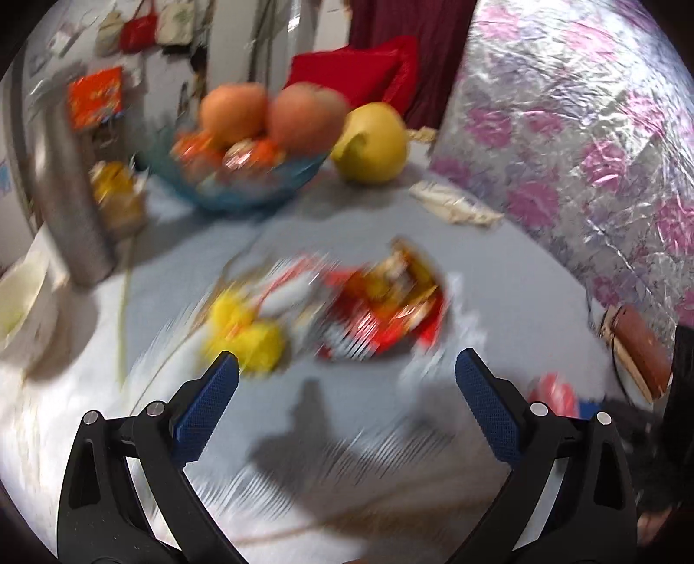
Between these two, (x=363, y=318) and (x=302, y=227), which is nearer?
(x=363, y=318)

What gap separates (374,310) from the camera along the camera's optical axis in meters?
0.163

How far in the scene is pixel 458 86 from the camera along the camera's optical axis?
45.4 centimetres

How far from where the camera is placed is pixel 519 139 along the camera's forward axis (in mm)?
423

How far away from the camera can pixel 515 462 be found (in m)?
0.051

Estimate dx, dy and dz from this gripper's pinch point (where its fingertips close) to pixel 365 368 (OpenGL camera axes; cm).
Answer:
(1.2, -2.9, -5.1)

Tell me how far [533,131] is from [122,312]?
0.704 m

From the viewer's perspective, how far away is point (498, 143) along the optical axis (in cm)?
46.1

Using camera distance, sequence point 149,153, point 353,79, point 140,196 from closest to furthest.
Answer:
point 149,153, point 140,196, point 353,79

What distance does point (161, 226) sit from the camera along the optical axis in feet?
0.859

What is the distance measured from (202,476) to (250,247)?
0.205m

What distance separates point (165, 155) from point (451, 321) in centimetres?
29.5

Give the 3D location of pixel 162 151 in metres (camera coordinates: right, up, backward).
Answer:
(-0.182, 0.124, -0.194)

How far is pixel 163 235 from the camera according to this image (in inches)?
9.93

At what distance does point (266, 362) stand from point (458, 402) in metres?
0.131

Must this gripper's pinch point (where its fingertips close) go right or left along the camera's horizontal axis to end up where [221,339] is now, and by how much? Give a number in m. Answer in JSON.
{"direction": "left", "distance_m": 0.076}

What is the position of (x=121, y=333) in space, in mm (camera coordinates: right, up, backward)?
(-185, -46, -156)

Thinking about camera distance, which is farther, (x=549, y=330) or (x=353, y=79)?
(x=353, y=79)

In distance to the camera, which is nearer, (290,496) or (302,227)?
(290,496)

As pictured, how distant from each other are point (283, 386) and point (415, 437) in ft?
0.304

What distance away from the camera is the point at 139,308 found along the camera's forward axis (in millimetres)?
178

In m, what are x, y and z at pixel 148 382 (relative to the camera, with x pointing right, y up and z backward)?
(-0.138, -0.073, -0.136)

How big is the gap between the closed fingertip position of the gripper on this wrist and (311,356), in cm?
6.0

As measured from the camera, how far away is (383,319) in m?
0.162

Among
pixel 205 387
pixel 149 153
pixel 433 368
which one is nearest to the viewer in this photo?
pixel 205 387

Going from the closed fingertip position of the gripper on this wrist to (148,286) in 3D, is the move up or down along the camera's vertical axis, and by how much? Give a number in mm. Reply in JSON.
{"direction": "up", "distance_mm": 26}

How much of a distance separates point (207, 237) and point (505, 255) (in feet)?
1.242
